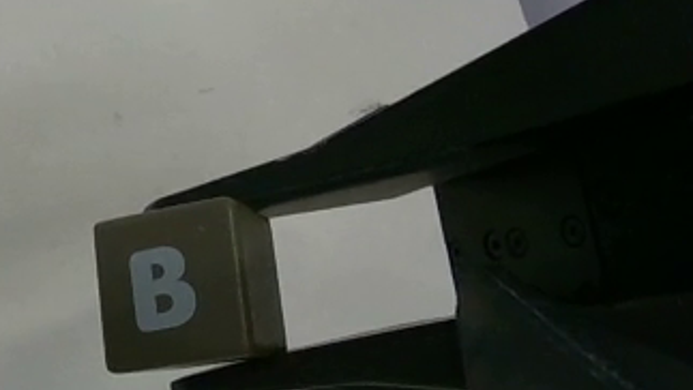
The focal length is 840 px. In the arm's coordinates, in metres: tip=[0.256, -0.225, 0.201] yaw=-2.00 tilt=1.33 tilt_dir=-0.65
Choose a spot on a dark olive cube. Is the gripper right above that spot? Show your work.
Dark olive cube: pixel (189, 271)
Spot straight below the gripper: (212, 320)
Error right in the image ≈ -0.002 m
Error up in the image ≈ 0.009 m
Image right, in the arm's axes = (cos(yaw), sin(yaw)) = (cos(-2.00), sin(-2.00)) = (-0.416, -0.909)
Image up, in the arm's axes = (-sin(yaw), cos(yaw)) = (0.909, -0.416)
Move = error right × image right + error up × image up = -0.002 × (-0.416, -0.909) + 0.009 × (0.909, -0.416) = (0.009, -0.002) m
Target = tip + move = (0.256, -0.225) + (0.009, -0.002) = (0.265, -0.227) m
Length of the move = √(0.009² + (-0.002)²) = 0.009 m
Lined up (within 0.02 m)? 0.009 < 0.02, so yes
